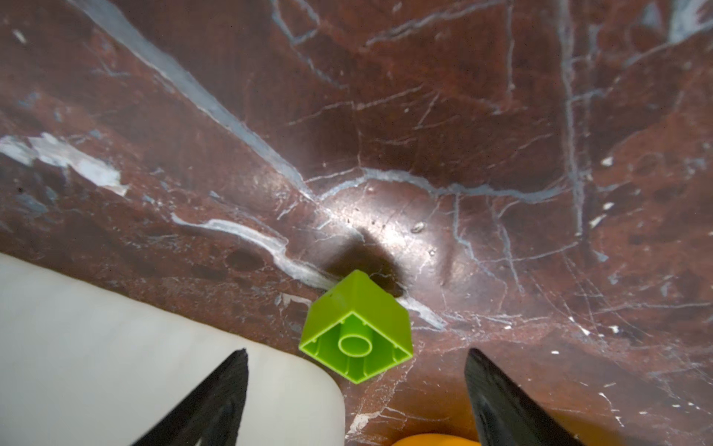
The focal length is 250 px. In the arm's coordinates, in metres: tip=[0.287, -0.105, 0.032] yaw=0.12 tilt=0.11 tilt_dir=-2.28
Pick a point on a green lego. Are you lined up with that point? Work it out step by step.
Green lego: at (357, 326)
Where the gripper would land: (354, 353)
Error right in the image: about 0.002 m
Error up in the image: about 0.013 m
Image right, in the arm's axes = (cos(yaw), sin(yaw)) = (cos(0.12), sin(0.12)) = (0.993, 0.120)
Image up, in the arm's axes = (-sin(yaw), cos(yaw)) = (-0.120, 0.993)
Move = error right * image right + error up * image up = 0.002 * (0.993, 0.120) + 0.013 * (-0.120, 0.993) = (0.000, 0.013) m
Target = tip + move = (0.287, -0.105) + (0.000, 0.013) = (0.287, -0.092) m
Distance to move = sqrt(0.000^2 + 0.013^2) = 0.013 m
Lined up (within 0.02 m)? 0.013 < 0.02, so yes
